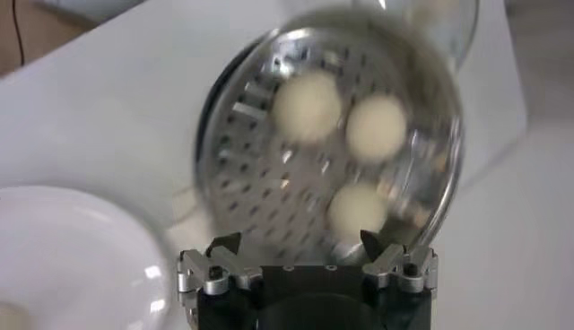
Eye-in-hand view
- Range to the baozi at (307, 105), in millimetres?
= 301
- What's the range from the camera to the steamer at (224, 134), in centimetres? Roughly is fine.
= 31
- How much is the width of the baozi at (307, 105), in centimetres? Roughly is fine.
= 7
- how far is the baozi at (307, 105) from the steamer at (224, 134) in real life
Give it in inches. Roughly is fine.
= 4
